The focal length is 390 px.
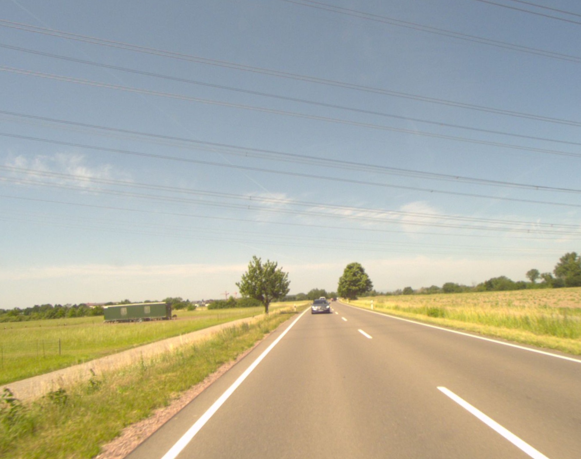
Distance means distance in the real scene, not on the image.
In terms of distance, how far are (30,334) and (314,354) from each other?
36.2 meters

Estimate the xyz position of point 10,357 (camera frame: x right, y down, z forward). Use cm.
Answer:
(-1677, 769, 2367)

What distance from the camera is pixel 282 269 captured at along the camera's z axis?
42507mm

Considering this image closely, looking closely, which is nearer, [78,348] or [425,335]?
[425,335]

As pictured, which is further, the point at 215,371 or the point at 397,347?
the point at 397,347

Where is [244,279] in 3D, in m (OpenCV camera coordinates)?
(-4.64, 5.23, 41.25)

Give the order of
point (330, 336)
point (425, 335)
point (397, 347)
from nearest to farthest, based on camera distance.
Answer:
point (397, 347)
point (425, 335)
point (330, 336)

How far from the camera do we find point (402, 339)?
13.7 metres

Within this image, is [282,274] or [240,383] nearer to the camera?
[240,383]

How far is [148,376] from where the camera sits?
30.0ft

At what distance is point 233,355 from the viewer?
463 inches

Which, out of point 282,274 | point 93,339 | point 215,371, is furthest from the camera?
point 282,274

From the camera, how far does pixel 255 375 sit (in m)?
8.39

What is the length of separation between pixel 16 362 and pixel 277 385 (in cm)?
1942

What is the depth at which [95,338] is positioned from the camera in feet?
102

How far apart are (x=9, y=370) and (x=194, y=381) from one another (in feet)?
45.6

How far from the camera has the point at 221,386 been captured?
7321mm

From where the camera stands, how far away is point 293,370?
8.65 metres

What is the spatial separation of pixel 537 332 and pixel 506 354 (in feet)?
17.9

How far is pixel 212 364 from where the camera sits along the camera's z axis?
33.8ft

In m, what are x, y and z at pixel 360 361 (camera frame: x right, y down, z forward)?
(1.78, 3.30, 9.40)

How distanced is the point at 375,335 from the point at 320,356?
5.68 meters

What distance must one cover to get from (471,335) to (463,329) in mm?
1862
